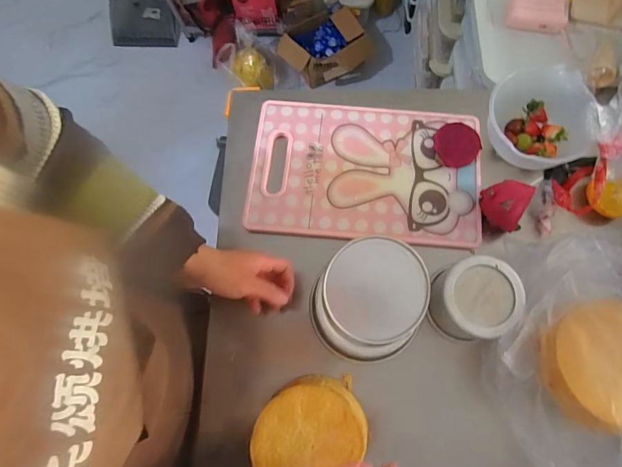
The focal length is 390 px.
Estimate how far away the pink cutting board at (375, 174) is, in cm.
61.4
